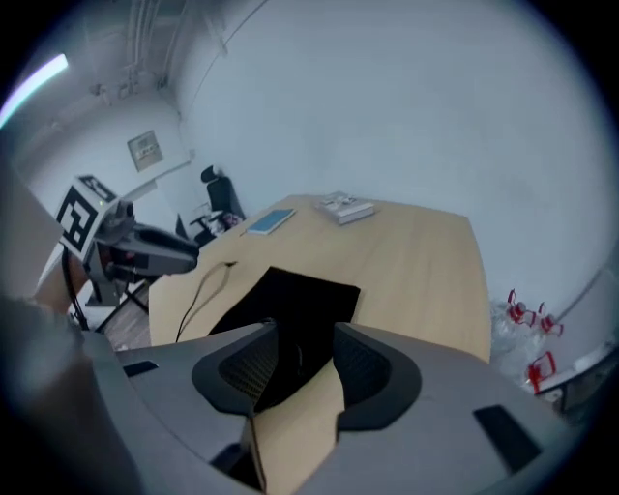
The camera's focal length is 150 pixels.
- What's the range from the camera to the spot at [322, 156]? A rough figure will do.
- 0.70m.
- Find the real distance, not the image one, between the spot at [264, 213] and the thin dark drawstring located at [193, 298]. A rough figure will do.
- 0.56m.
- I want to know how far the thin dark drawstring located at [193, 298] is from the camera. A rough figure will do.
- 0.35m.
- How much distance separates the camera from the spot at [334, 265]? A rough figure will do.
- 0.37m.
- How far away does the spot at [271, 184] sit from the point where this was shot? A rough figure will do.
- 1.09m.
- What depth would a depth sensor at the camera report for the spot at [264, 213]? A rough figure will do.
- 0.78m.
- How far away does the spot at [427, 208] sit from the point where this was shot? A rough figure will do.
- 0.51m.
- I'd like to know the distance between the spot at [427, 208] and the spot at [322, 156]. A rough figure will do.
- 0.58m.
